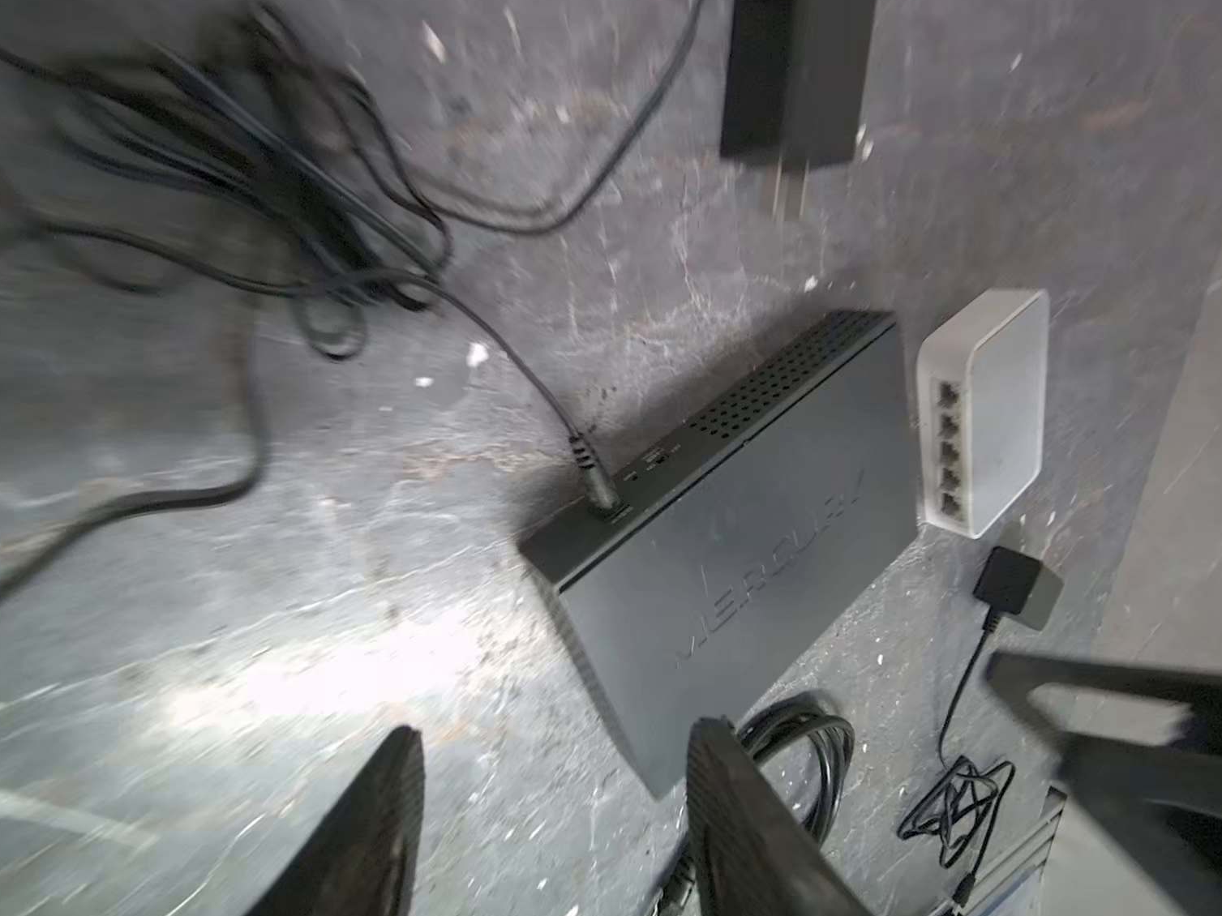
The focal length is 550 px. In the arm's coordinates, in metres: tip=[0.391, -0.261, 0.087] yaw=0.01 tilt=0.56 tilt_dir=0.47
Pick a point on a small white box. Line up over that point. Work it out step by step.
Small white box: at (983, 354)
Going straight down, the gripper lands at: (422, 581)
Gap right in the picture ≈ 0.249 m
Gap up in the picture ≈ 0.056 m
Picture right, in the arm's axes = (cos(yaw), sin(yaw)) = (cos(0.01), sin(0.01)) = (1.000, 0.010)
Picture up, in the arm's axes = (-sin(yaw), cos(yaw)) = (-0.010, 1.000)
Move = gap right * picture right + gap up * picture up = 0.249 * (1.000, 0.010) + 0.056 * (-0.010, 1.000) = (0.248, 0.058) m
New position = tip + move = (0.391, -0.261) + (0.248, 0.058) = (0.639, -0.203) m
Length of the move = sqrt(0.248^2 + 0.058^2) = 0.255 m
Already lined up (within 0.02 m)? 0.255 >= 0.02, so no
